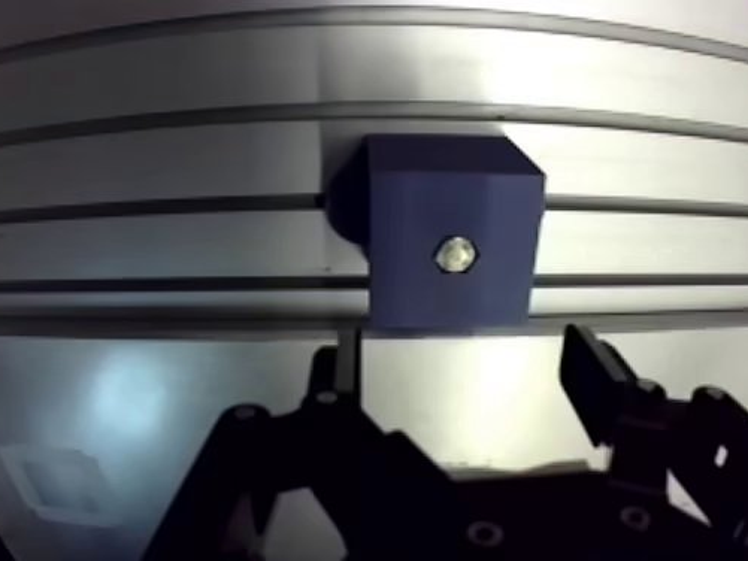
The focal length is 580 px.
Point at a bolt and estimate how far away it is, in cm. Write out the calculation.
Position in the image: (456, 252)
Endpoints: (442, 268), (469, 241)
Size in pixels = sqrt((469 - 442)**2 + (268 - 241)**2) = 38 px
Real size ~ 1.7 cm
Depth = focal length * real size / size in pixels = 580 * 1.7 / 38 = 25.9 cm
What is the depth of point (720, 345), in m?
0.345
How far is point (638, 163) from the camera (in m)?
0.296
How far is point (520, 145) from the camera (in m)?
0.293
